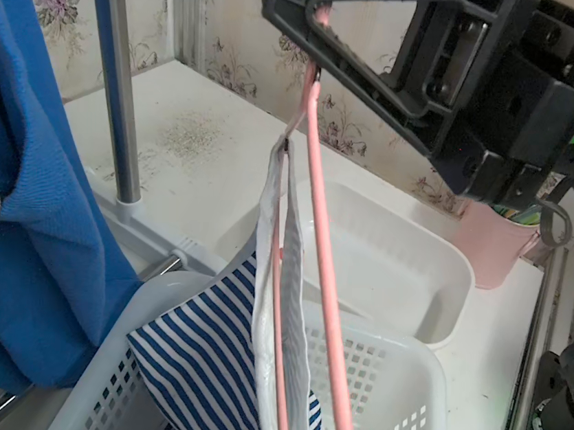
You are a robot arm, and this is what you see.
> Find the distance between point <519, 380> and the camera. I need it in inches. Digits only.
20.3
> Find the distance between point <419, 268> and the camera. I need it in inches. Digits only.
22.8
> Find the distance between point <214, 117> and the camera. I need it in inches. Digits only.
30.2
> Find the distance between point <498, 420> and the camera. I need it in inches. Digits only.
18.4
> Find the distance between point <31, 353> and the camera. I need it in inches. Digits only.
14.0
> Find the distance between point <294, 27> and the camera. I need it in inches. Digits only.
6.3
